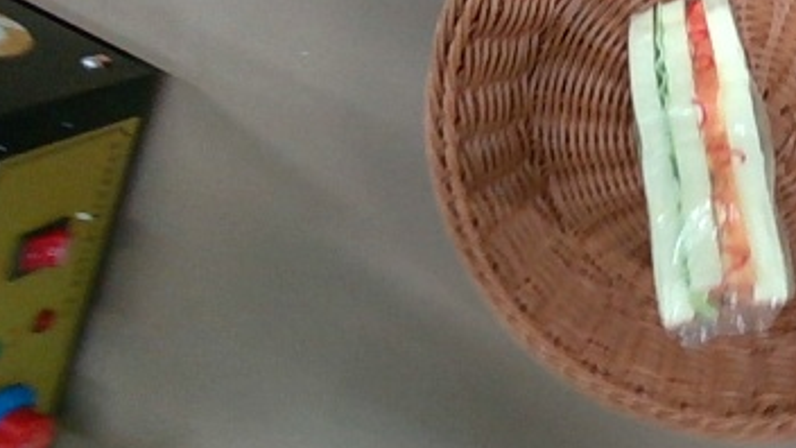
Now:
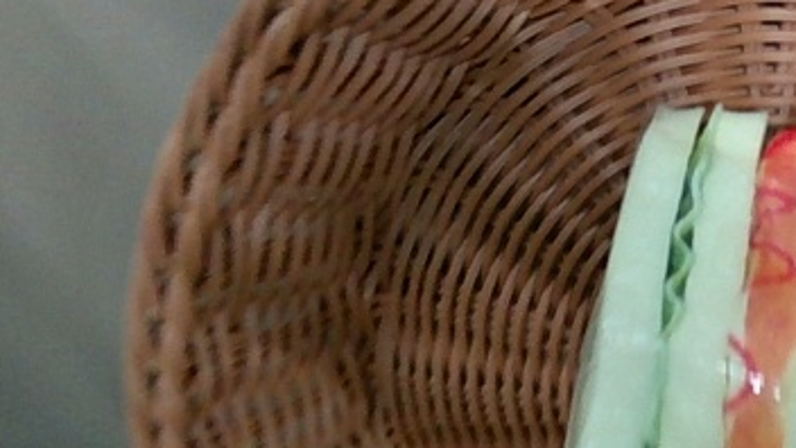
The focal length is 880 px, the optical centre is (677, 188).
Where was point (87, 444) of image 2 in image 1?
[434, 303]
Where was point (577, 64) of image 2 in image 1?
[588, 12]
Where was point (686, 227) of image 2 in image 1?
[660, 63]
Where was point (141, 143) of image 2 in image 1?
[401, 140]
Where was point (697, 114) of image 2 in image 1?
[650, 11]
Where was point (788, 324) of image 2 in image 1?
[713, 83]
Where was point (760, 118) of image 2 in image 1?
[680, 0]
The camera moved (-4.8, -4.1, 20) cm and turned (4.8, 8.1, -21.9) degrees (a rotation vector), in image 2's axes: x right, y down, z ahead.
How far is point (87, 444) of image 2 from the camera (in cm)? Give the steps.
In image 1: (434, 303)
Lens distortion: small
Corrected for the turn = (434, 303) rotated by (-4.8, -8.1, 21.9) degrees = (251, 255)
Shift in y = 255 - 444 = -189 px
Pixels from centre = 255 - 188 = 67 px
Depth = (focal length * move down - pixels from centre * move ahead) / shift = (880 * (-4.1) - 67 * 20) / (-189) = (-3608 - 1340) / (-189) = -4948 / (-189) = 26.2 cm
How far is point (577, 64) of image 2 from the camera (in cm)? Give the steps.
In image 1: (588, 12)
Lens distortion: small
Corrected for the turn = (588, 12) rotated by (-4.8, -8.1, 21.9) degrees = (524, 39)
Shift in x = 524 - 577 = -53 px
Pixels from centre = 524 - 677 = -153 px
Depth = (focal length * move right - pixels from centre * move ahead) / shift = (880 * (-4.8) - (-153) * 20) / (-53) = (-4224 - (-3060)) / (-53) = -1164 / (-53) = 22.0 cm
